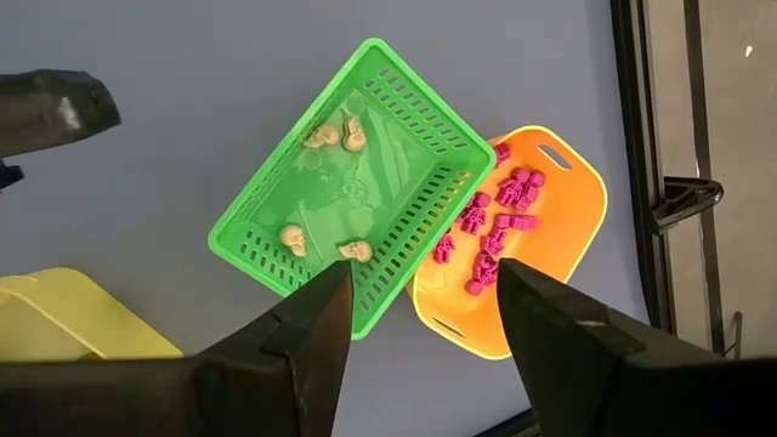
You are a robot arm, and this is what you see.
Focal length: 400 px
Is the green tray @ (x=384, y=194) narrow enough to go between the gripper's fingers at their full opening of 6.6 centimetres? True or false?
False.
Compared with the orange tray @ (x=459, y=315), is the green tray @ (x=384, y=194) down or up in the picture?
up
